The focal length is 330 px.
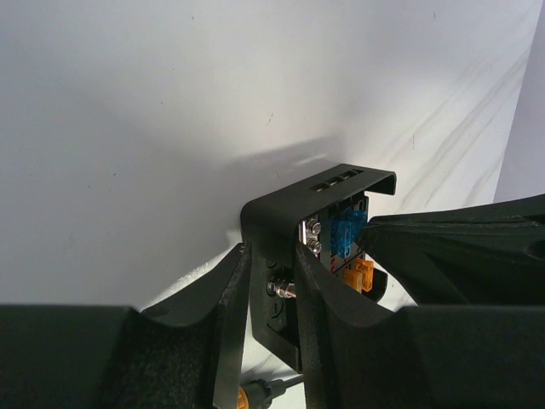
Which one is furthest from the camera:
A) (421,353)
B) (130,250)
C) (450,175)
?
(450,175)

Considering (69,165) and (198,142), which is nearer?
(69,165)

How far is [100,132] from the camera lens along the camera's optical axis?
104 mm

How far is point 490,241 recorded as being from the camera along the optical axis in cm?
11.9

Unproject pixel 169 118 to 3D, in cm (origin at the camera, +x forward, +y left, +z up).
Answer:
(11.9, 3.7, 3.2)

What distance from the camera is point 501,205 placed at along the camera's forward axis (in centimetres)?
13.1

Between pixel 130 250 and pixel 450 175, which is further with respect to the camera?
pixel 450 175

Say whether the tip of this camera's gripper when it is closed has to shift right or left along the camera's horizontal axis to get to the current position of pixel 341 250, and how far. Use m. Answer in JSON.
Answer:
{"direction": "right", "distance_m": 0.041}

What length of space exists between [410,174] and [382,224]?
0.468 ft

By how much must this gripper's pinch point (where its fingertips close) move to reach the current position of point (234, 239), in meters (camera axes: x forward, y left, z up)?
(0.006, 0.012, 0.003)

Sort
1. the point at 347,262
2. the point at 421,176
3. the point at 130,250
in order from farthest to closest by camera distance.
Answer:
the point at 421,176 > the point at 347,262 > the point at 130,250

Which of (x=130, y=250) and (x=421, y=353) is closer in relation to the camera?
(x=421, y=353)

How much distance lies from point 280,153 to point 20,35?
0.106 meters

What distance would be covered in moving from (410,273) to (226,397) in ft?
0.332

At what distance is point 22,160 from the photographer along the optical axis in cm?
9.2

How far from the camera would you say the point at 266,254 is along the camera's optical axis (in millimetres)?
150

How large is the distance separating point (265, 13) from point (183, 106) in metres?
0.054

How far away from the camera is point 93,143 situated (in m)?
0.104

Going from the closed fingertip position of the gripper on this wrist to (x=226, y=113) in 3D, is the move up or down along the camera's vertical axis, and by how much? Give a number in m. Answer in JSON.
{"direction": "up", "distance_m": 0.055}

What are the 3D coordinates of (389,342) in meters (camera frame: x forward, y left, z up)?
(0.037, -0.013, -0.015)

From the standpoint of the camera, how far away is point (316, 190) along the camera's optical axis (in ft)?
0.546

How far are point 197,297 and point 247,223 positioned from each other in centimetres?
6.9

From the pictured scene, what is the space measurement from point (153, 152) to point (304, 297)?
7.2 centimetres

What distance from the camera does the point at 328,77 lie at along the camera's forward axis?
173 mm

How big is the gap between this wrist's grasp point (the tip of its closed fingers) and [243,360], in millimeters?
73

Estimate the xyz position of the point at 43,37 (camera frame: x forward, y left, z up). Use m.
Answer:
(0.089, 0.062, 0.045)

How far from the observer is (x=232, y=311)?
9.2cm
